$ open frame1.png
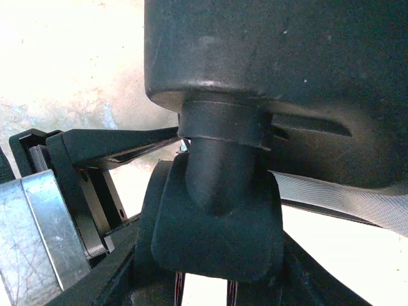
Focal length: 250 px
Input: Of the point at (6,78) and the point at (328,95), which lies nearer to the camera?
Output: point at (328,95)
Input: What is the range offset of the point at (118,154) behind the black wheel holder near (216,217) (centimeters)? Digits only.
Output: 7.6
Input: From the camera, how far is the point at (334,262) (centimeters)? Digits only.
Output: 25.6
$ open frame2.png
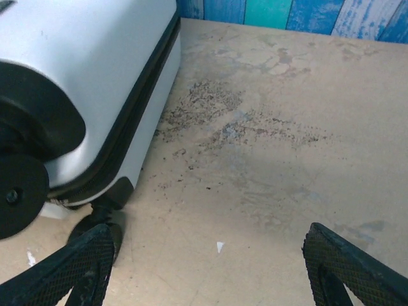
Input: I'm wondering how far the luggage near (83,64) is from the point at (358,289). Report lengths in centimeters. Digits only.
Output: 21.8
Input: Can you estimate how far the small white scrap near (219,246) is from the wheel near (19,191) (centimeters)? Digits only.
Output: 22.9
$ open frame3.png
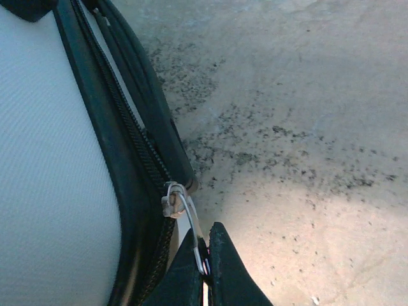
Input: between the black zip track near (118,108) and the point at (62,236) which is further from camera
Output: black zip track near (118,108)
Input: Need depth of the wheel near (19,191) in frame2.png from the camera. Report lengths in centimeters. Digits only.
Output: 16.0
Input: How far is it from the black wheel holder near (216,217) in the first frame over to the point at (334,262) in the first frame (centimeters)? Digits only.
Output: 24.8
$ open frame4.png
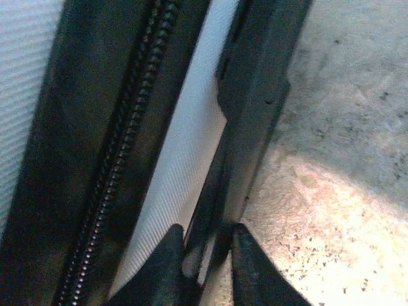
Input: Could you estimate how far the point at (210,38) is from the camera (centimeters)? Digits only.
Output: 9.3
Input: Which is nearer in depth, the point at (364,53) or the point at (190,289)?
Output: point at (190,289)
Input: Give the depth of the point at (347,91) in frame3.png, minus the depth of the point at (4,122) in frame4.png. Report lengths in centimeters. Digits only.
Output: 11.3
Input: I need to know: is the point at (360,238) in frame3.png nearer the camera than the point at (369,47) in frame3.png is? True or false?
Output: True
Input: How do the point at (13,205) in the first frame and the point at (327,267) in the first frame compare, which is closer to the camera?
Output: point at (13,205) in the first frame
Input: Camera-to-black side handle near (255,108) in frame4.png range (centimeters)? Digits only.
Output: 8.3
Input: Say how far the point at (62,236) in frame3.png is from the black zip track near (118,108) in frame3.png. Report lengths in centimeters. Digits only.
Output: 7.6
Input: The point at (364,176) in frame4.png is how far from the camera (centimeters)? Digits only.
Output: 11.2
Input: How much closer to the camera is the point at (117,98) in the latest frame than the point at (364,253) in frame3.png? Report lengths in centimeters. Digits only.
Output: 7.4
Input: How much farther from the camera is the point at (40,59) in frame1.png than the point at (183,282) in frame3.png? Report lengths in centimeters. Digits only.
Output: 24.2
